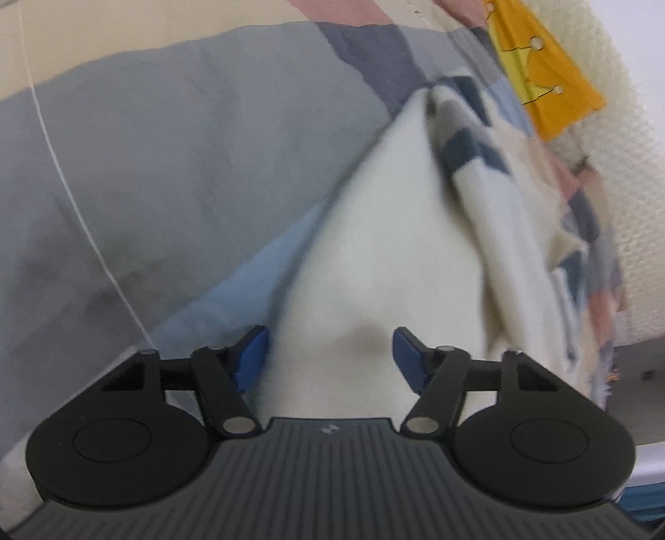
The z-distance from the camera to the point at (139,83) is 147 millimetres.
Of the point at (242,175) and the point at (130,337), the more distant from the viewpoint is the point at (242,175).
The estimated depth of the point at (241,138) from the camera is 185 millimetres.
